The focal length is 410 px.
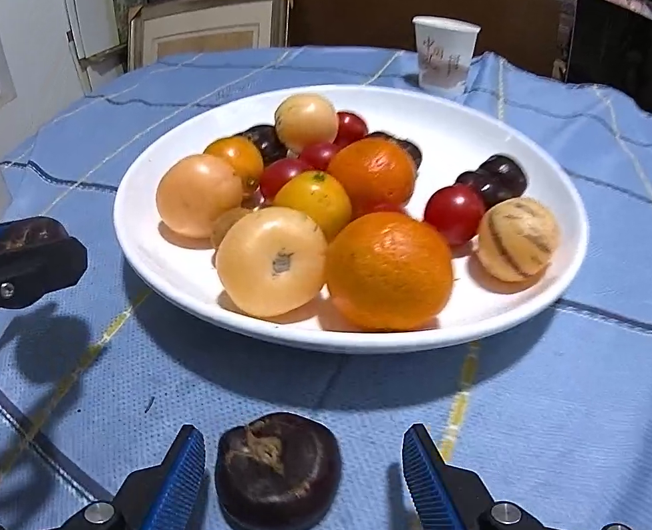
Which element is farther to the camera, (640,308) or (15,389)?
(640,308)

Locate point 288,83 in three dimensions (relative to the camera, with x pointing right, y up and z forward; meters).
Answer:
(-0.040, 0.212, 0.444)

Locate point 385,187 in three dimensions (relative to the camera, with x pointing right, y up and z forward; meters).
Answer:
(0.028, 0.037, 0.193)

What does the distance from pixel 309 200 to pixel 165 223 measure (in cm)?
7.7

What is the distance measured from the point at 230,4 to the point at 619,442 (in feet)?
4.832

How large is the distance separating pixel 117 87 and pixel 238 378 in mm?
526

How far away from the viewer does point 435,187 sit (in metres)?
0.251

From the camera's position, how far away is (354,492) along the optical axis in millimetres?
123

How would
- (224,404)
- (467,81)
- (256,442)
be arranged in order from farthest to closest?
1. (467,81)
2. (224,404)
3. (256,442)

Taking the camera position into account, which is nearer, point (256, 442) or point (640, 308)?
point (256, 442)

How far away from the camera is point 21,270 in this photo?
108 millimetres

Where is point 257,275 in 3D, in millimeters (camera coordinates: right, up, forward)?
(-25, -3, 149)

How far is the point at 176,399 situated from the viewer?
149 millimetres

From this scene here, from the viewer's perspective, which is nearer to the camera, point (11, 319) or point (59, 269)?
point (59, 269)

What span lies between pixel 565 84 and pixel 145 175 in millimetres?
577

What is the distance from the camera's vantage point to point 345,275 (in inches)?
5.57

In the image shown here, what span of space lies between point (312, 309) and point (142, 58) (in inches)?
61.23

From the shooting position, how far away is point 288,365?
0.162 metres

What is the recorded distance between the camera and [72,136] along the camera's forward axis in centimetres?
37.0

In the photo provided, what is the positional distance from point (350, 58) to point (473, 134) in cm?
32.8

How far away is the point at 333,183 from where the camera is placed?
18.1 cm

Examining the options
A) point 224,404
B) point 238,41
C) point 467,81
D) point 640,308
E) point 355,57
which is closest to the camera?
point 224,404

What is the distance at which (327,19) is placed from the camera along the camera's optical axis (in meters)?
1.149
